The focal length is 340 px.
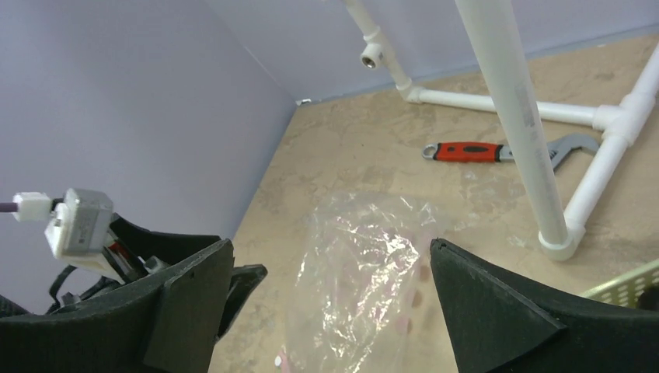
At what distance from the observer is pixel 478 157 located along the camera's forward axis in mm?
527

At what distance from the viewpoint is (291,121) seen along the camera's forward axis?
3.102 feet

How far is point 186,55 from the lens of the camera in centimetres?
76.0

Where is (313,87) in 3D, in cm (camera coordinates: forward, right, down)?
(92.1, -6.1, -28.3)

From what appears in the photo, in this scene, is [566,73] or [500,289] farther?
[566,73]

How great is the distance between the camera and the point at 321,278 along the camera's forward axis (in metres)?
0.595

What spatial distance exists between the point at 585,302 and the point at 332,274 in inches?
20.74

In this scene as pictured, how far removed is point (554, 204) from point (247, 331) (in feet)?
1.811

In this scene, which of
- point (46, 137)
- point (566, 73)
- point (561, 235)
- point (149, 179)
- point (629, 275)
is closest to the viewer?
point (629, 275)

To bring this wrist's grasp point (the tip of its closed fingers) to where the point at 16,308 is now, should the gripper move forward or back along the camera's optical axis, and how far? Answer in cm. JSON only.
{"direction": "forward", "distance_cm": 8.3}

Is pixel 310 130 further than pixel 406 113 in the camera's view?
Yes

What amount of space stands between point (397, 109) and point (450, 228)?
31.9 centimetres

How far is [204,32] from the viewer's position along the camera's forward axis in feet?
2.603

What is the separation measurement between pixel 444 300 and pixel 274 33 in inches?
31.73

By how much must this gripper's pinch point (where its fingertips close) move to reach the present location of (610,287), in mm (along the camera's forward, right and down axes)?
(149, 247, 60)

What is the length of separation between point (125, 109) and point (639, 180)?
2.750 feet

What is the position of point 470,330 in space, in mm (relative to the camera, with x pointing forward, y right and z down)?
(106, 43, 44)

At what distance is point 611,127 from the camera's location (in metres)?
0.422

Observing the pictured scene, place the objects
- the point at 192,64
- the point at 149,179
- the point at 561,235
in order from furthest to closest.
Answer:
1. the point at 192,64
2. the point at 149,179
3. the point at 561,235

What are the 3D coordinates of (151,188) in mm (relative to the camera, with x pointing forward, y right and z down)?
(699, -383, -6)

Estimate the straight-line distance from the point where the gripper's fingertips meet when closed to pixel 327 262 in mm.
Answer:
467

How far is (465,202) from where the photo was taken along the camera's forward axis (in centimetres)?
51.5

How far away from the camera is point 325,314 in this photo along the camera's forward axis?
0.550m

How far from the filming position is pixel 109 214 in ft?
0.837

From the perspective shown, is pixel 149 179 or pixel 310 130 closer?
pixel 149 179

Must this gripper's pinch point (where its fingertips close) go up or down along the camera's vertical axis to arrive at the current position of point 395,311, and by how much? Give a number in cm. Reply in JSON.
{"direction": "down", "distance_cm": 14.7}

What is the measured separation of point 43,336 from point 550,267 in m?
0.473
